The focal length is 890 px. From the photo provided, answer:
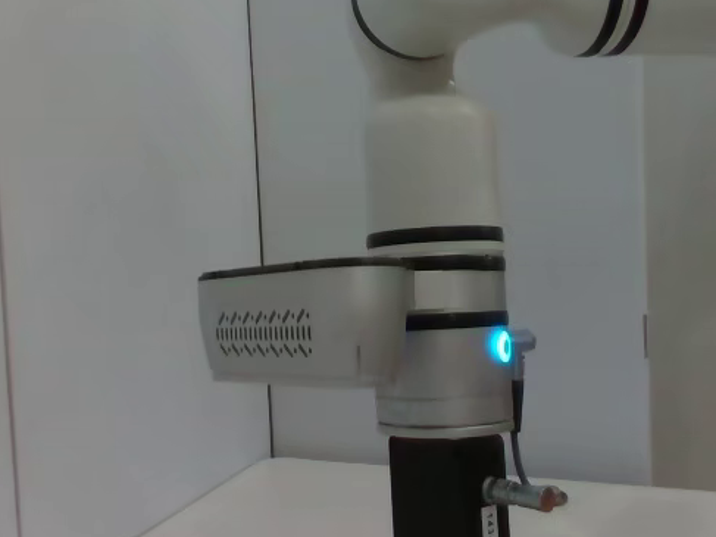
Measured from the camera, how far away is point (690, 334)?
1.424 m

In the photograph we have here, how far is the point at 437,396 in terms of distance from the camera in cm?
41.5

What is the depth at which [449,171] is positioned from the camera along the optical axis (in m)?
0.429

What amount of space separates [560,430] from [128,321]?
1.434ft

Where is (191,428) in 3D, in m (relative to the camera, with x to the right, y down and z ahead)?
(-0.152, 0.146, 0.814)

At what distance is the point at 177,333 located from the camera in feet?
2.608

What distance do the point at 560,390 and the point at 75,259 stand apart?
1.600 ft

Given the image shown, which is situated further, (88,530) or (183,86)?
(183,86)

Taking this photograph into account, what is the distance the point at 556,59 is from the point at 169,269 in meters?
0.426

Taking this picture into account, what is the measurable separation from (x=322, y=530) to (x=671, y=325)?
2.771 ft

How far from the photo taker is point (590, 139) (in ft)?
2.889

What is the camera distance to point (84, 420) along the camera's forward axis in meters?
0.663

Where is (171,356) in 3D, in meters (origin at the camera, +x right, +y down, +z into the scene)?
(-0.165, 0.078, 0.785)

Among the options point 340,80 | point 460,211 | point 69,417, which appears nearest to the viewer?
point 460,211

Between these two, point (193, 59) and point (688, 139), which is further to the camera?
point (688, 139)

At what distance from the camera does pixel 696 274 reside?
142.7cm

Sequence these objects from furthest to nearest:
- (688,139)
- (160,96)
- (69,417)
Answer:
(688,139)
(160,96)
(69,417)

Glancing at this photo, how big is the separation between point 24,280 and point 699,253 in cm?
111.6

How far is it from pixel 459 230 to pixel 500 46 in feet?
1.724

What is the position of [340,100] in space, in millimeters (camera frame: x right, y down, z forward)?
(-19, -177, 943)

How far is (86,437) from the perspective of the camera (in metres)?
0.664

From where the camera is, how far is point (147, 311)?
0.751 meters
